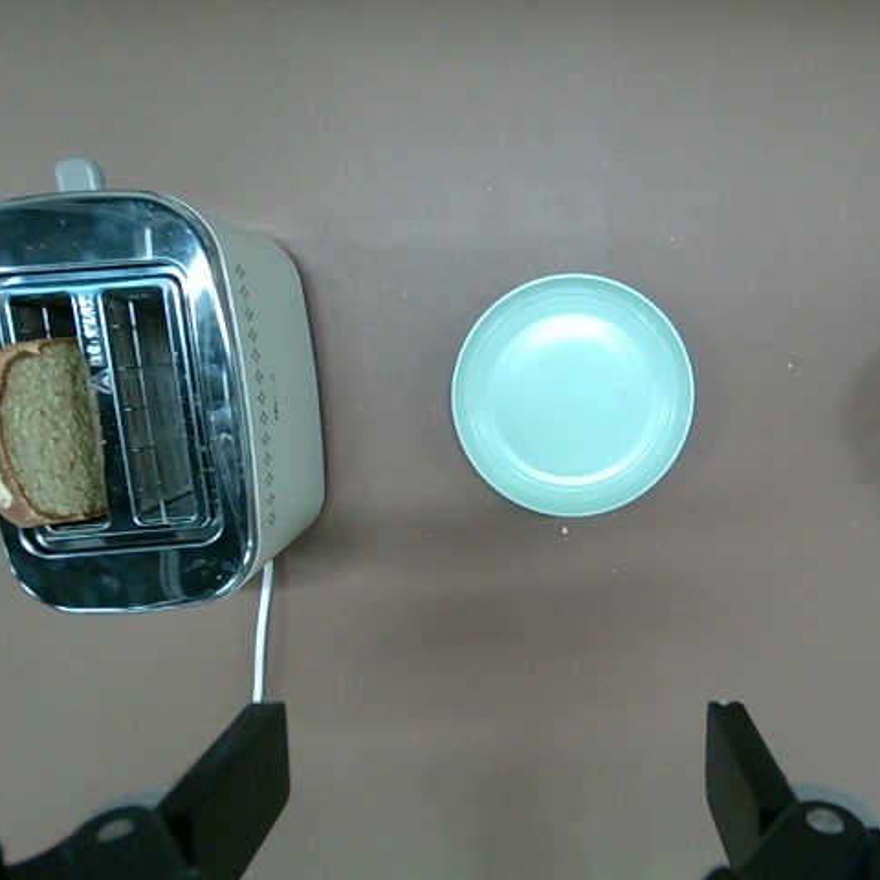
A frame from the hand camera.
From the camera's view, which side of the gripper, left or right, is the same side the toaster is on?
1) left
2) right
1)
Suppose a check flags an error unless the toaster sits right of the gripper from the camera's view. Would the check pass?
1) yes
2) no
2)
